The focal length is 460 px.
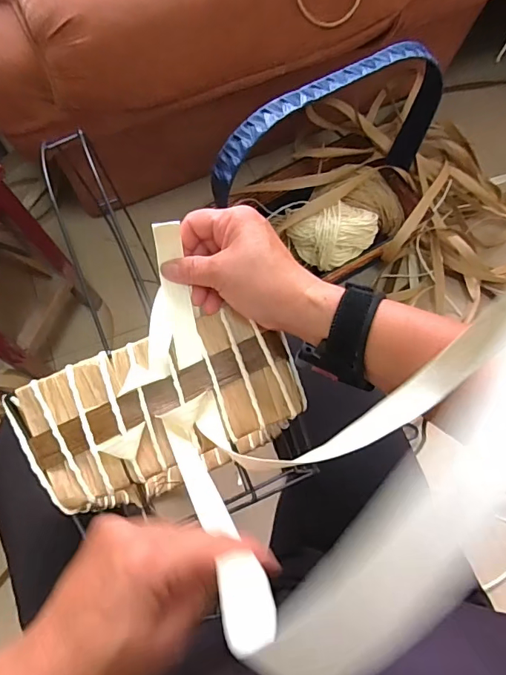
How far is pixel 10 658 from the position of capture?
0.746 feet

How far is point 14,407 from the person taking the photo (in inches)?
14.05

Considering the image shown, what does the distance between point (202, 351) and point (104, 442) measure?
0.101 m

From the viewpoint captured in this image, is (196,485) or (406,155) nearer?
(196,485)

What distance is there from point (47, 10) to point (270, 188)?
0.511 m

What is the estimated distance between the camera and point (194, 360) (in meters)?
0.362

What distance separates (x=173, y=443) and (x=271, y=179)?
0.793 metres

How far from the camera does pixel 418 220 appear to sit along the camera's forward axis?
937 millimetres

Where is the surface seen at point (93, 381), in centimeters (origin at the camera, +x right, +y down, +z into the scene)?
(-12.4, 3.4, 35.5)

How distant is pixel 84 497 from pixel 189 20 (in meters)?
0.642

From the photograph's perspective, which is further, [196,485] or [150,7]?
[150,7]

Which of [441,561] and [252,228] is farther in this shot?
[252,228]

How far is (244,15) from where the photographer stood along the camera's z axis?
670mm

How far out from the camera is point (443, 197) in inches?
39.06

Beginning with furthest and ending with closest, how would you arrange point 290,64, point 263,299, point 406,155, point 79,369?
1. point 406,155
2. point 290,64
3. point 79,369
4. point 263,299

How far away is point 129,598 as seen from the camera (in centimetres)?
22.0

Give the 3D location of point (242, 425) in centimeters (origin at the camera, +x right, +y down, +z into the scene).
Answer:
(-0.8, 6.9, 35.8)

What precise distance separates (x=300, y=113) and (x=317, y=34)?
0.954 feet

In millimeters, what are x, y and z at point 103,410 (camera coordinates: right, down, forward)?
(-115, 56, 353)

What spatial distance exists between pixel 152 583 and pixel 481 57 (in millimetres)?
1292

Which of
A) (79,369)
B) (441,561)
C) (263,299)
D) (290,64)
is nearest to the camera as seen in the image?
(441,561)

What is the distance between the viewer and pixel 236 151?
664 mm

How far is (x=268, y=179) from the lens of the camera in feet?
3.293
